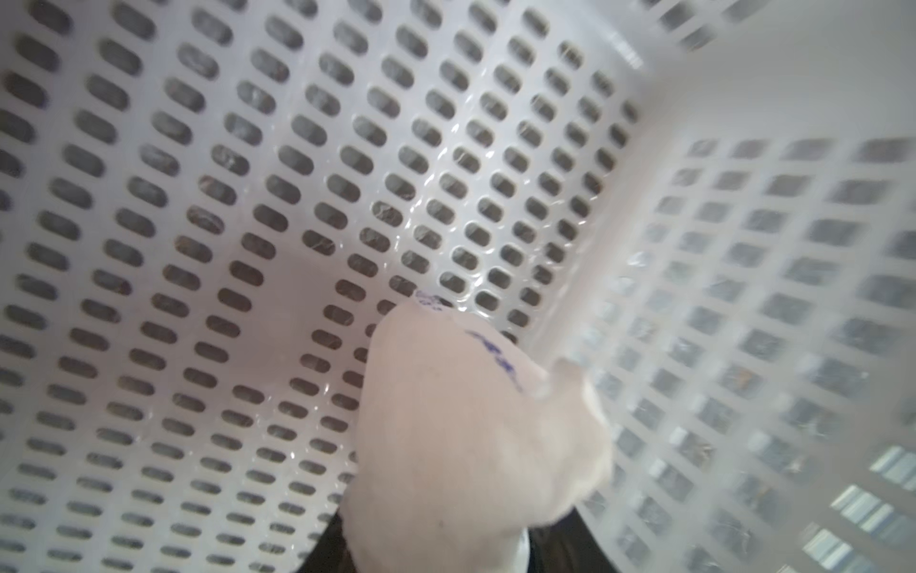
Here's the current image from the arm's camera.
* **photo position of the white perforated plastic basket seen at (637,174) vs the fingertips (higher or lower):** Higher
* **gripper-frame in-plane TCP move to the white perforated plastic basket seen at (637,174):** Right: 7 centimetres, up: 7 centimetres
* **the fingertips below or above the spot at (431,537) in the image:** Above
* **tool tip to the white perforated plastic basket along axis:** 7 centimetres
